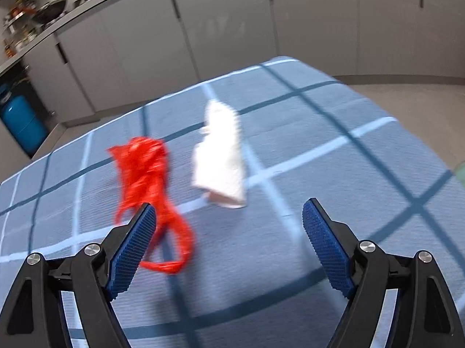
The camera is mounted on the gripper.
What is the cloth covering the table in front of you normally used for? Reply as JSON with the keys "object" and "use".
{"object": "tablecloth", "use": "covering and protecting a table"}

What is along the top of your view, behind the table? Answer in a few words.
Grey cabinets

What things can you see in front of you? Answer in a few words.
Red crumpled item, white item, checked tablecloth, grey cabinets, gripper fingers

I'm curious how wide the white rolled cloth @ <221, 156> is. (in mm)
about 45 mm

